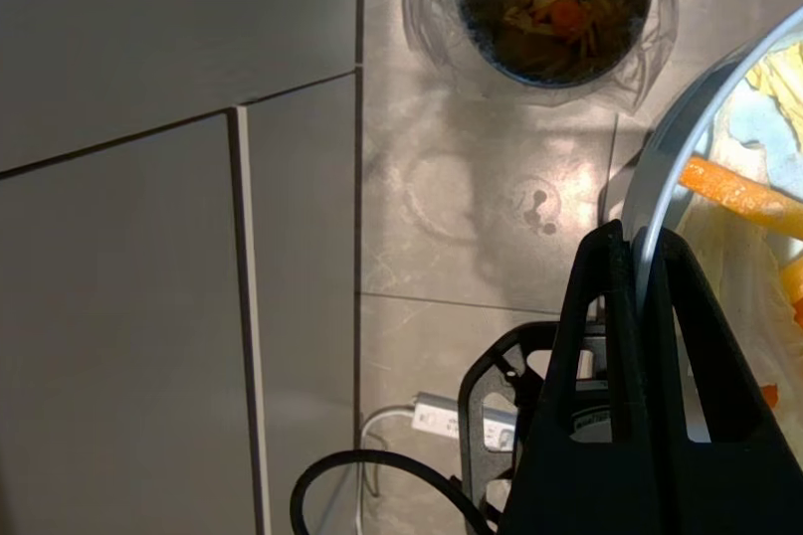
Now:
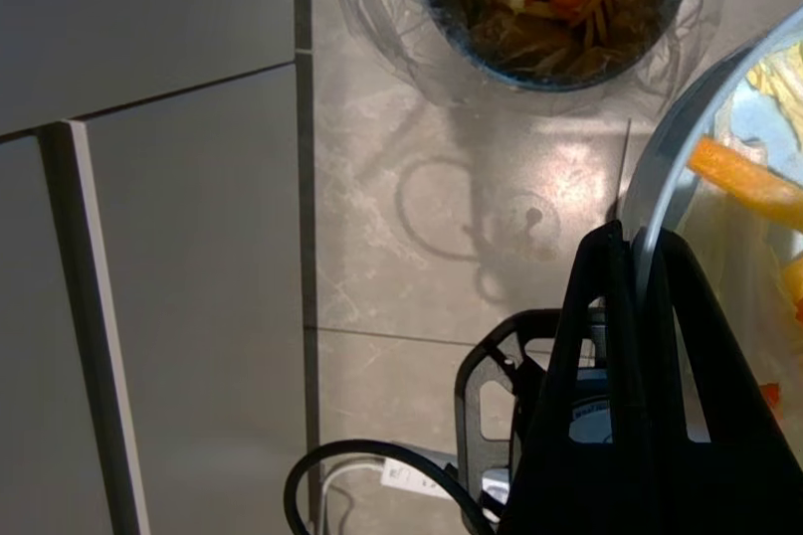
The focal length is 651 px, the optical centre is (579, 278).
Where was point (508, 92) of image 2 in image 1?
[522, 91]
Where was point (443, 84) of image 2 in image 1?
[476, 83]
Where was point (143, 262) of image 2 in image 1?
[268, 207]
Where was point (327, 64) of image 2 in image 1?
[375, 74]
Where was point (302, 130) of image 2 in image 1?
[354, 128]
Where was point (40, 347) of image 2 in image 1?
[220, 251]
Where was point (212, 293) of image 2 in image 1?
[302, 241]
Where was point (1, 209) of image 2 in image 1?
[211, 157]
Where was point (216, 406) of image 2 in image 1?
[301, 329]
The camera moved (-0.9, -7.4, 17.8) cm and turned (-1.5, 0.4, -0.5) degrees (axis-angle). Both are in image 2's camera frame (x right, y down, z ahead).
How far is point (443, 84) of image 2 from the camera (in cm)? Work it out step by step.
Same point in image 1: (476, 83)
Lens distortion: small
With the camera's turn undone = (476, 83) rotated by (1.5, -0.4, 0.5) degrees = (472, 63)
Disparity in x = 472 - 443 = 29 px
Pixels from centre = 472 - 579 = -107 px
Depth = (focal length × move right - pixels from centre × move ahead) / disparity = (651 × (-0.9) - (-107) × 17.8) / 29 = (-585.9 - (-1904.6)) / 29 = 1318.7 / 29 = 45.5 cm
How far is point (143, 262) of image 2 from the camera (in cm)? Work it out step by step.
Same point in image 1: (268, 207)
Lens distortion: small
With the camera's turn undone = (268, 207) rotated by (1.5, -0.4, 0.5) degrees = (262, 187)
Disparity in x = 262 - 143 = 119 px
Pixels from centre = 262 - 579 = -317 px
Depth = (focal length × move right - pixels from centre × move ahead) / disparity = (651 × (-0.9) - (-317) × 17.8) / 119 = (-585.9 - (-5642.6)) / 119 = 5056.7 / 119 = 42.5 cm
